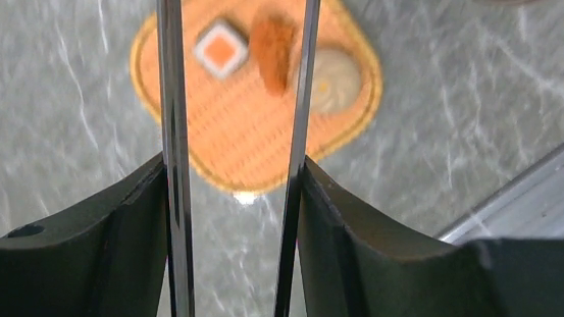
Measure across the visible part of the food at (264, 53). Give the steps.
Physical size ≈ 3.4 cm
Edges: (251, 52), (289, 57)
Size in the image = √((289 - 251)² + (57 - 52)²) = 38 px
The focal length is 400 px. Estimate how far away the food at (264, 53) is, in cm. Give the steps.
Depth = focal length × physical size / size in the image = 400 × 3.4 / 38 = 35.8 cm
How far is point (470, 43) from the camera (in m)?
0.362
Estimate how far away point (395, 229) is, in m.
0.079
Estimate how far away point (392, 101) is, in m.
0.380
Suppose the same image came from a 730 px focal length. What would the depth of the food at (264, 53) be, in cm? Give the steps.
Depth = focal length × physical size / size in the image = 730 × 3.4 / 38 = 65.3 cm
